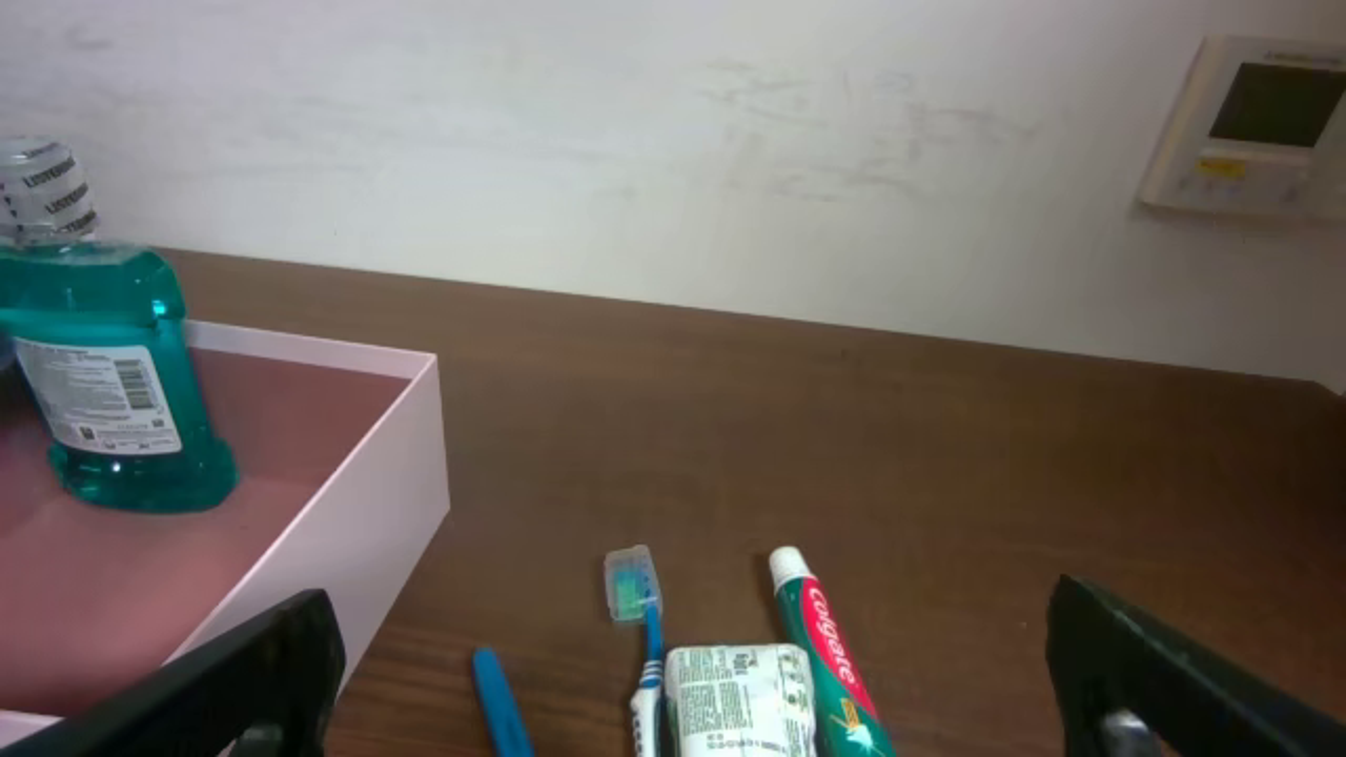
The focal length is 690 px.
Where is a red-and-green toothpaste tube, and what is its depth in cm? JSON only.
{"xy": [814, 629], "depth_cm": 28.8}
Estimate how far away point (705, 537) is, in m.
0.365
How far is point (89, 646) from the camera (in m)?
0.272
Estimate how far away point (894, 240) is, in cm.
58.3
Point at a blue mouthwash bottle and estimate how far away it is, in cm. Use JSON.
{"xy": [91, 293], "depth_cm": 27.5}
